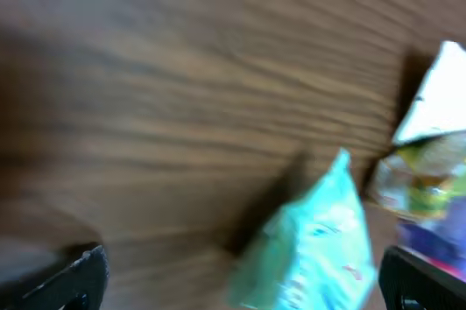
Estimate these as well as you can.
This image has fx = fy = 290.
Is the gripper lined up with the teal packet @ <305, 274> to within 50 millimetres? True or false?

true

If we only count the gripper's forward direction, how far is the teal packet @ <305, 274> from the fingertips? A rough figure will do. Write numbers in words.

twelve millimetres

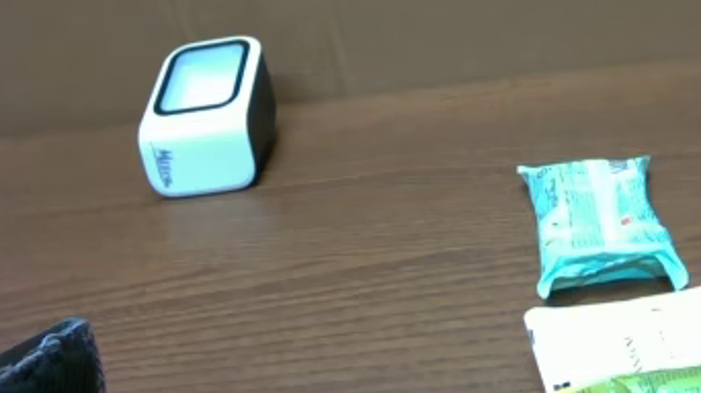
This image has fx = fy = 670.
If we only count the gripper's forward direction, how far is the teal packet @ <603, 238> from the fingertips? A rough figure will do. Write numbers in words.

two hundred twenty-seven millimetres

